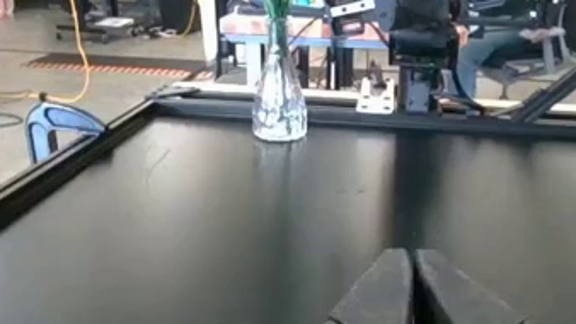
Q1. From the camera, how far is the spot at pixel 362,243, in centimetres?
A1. It's 46.0 centimetres away.

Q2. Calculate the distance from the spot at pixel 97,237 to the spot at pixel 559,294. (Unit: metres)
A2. 0.371 metres

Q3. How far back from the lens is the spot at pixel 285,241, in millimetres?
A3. It's about 467 millimetres away.

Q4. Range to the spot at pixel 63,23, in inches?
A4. 223.5 inches or so.

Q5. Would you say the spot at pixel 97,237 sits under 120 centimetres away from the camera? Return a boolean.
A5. true

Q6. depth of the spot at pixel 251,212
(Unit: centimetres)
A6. The spot at pixel 251,212 sits about 52.1 centimetres away.

